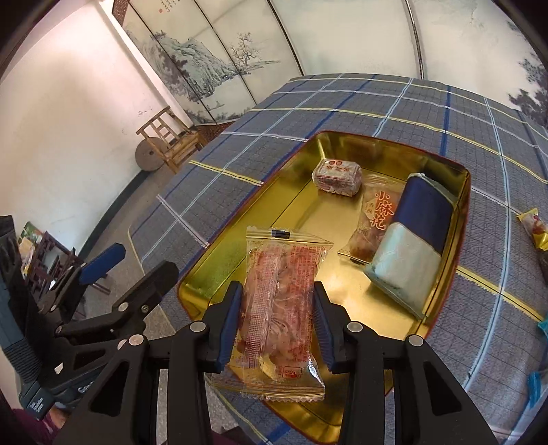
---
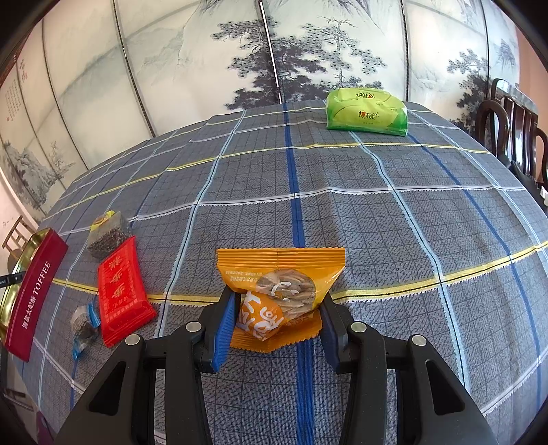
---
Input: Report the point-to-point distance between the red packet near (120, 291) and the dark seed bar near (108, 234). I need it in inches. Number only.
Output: 3.4
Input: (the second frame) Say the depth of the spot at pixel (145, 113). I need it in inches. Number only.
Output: 23.7
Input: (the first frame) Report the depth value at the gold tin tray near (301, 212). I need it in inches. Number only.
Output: 9.1
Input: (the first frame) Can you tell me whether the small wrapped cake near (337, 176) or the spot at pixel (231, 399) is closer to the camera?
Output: spot at pixel (231, 399)
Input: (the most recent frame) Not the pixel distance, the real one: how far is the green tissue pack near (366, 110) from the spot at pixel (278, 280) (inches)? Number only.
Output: 12.1
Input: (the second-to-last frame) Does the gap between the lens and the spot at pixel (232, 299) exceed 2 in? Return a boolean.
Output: true
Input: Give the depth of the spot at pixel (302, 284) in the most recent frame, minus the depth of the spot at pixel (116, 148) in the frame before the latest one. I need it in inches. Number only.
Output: -77.1
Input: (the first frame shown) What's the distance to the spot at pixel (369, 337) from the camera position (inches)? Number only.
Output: 2.7
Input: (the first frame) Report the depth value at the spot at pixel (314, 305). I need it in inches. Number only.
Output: 4.1
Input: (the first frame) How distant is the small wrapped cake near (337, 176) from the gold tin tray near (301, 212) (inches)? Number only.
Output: 2.2
